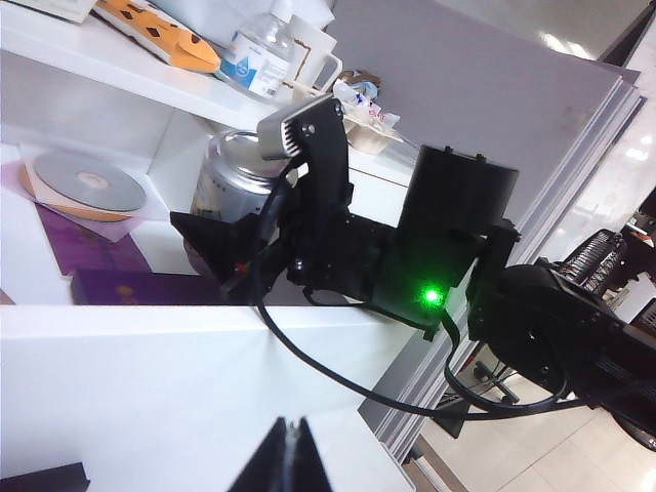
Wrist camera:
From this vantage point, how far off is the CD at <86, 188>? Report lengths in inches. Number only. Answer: 20.5
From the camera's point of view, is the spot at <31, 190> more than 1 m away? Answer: Nope.
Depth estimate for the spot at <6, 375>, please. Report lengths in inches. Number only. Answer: 7.0
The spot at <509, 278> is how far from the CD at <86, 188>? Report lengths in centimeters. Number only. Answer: 45.8
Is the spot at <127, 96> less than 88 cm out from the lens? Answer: Yep.
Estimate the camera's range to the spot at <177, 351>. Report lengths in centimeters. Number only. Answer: 22.4
